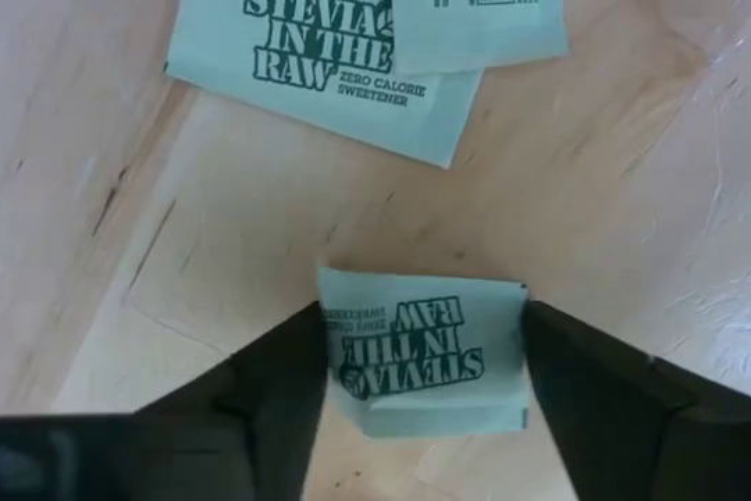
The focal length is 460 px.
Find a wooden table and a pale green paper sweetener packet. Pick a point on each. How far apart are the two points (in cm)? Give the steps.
Wooden table: at (47, 209), depth ≈ 10.3 cm
Pale green paper sweetener packet: at (424, 352), depth ≈ 9.8 cm
Gap across the image ≈ 9.2 cm
Depth gap = 10.3 - 9.8 = 0.5 cm
Total distance = sqrt(gap across the image^2 + depth gap^2) = sqrt(9.2^2 + 0.5^2) = 9.2 cm
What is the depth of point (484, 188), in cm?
10.1
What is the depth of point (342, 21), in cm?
9.1
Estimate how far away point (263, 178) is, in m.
0.101
